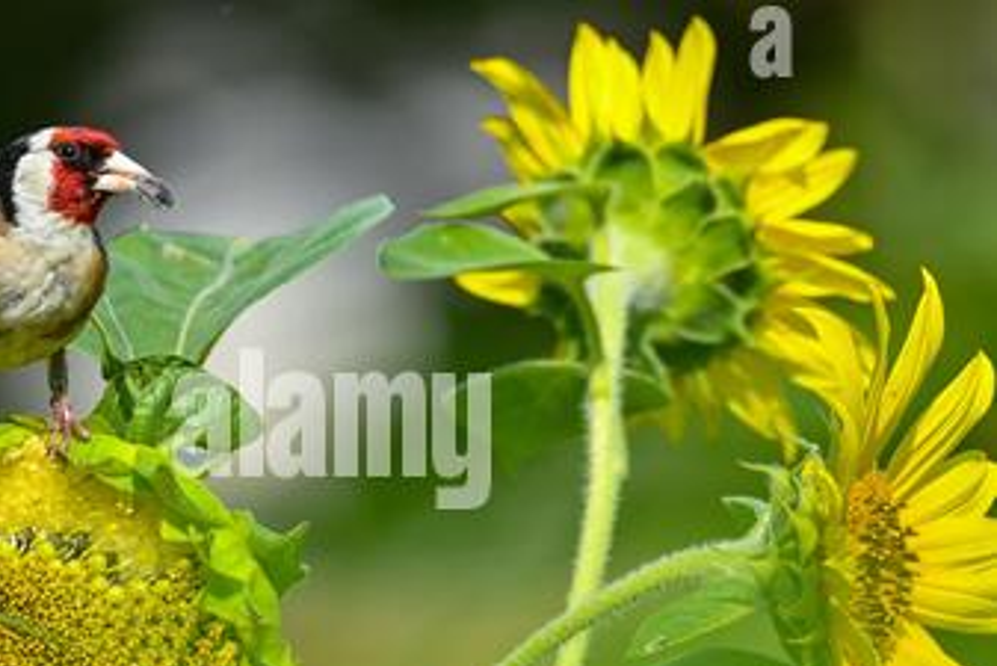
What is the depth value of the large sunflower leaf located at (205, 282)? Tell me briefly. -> Roughly 63.5 cm from the viewpoint.
